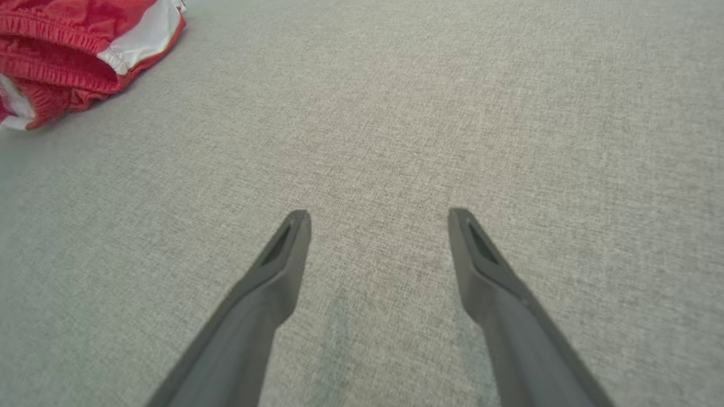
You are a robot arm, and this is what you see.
In three-dimensional space, how far apart are the surface at x=200, y=183 and the garment at x=43, y=32? A rough figure will do. Say it as you would aloud.
=> twenty-one centimetres
Compute the depth of the garment at x=43, y=32 in camera coordinates. A rough figure will do. Say it as you would aloud.
=> twenty-six centimetres
For the surface at x=636, y=346 and the surface at x=626, y=99, which is farther from the camera?
=> the surface at x=626, y=99
Taking 5 centimetres as the threshold, is the surface at x=519, y=359 beyond it from the camera?
=> yes
